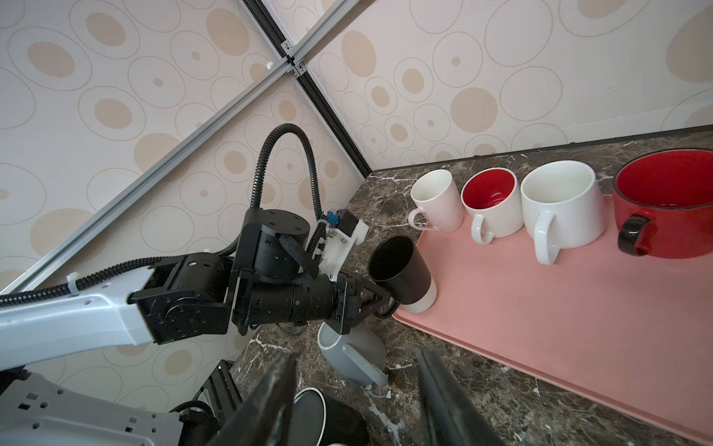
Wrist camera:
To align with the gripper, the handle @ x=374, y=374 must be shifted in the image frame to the left.
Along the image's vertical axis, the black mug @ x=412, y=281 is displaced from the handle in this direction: up.
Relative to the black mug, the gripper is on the left.
